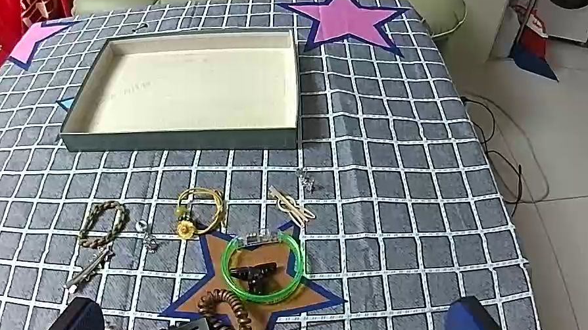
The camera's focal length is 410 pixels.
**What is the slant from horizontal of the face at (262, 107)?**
1 deg

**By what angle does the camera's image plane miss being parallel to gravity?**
51 deg

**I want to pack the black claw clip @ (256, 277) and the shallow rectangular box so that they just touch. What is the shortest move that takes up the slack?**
14.1 centimetres

